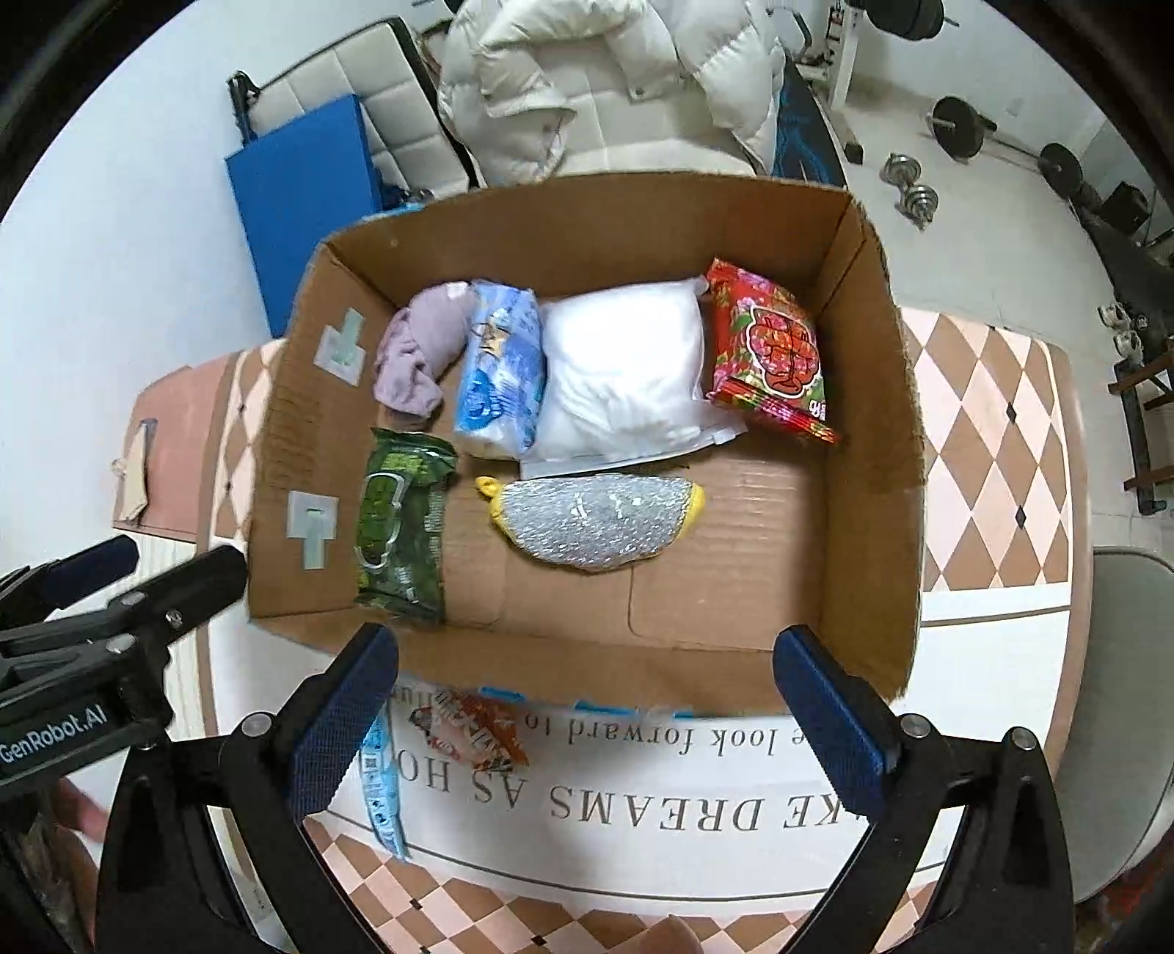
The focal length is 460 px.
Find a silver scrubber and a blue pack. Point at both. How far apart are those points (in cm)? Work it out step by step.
Silver scrubber: at (599, 522), depth: about 23.4 cm
Blue pack: at (503, 368), depth: about 24.2 cm
Offset in the image plane: about 9.9 cm
Depth offset = 24.2 - 23.4 = 0.8 cm
Distance = sqrt(offset in the image plane^2 + depth offset^2) = sqrt(9.9^2 + 0.8^2) = 9.9 cm
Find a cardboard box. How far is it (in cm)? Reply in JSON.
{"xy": [881, 412], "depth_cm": 17.8}
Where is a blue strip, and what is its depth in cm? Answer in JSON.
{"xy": [382, 786], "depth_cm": 26.6}
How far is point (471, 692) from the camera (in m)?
0.164
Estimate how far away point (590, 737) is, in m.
0.262
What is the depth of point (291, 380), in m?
0.230
